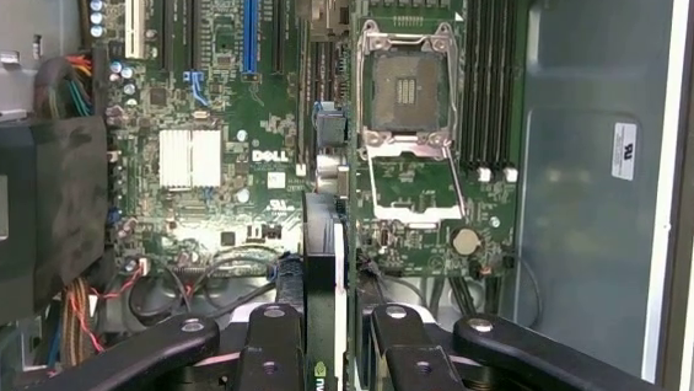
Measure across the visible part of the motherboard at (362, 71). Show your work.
Real span ~ 30.3 cm
Edges: (108, 71), (521, 71)
Apparent span = 521 - 108 = 413 px
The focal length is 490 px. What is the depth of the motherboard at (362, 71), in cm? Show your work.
Distance from the camera = focal length * real span / apparent span = 490 * 30.3 / 413 = 35.9 cm
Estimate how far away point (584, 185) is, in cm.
29.1
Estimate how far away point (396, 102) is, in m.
0.359
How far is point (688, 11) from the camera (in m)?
0.214
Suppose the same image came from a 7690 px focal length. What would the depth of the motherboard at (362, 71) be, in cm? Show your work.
Distance from the camera = focal length * real span / apparent span = 7690 * 30.3 / 413 = 564.2 cm
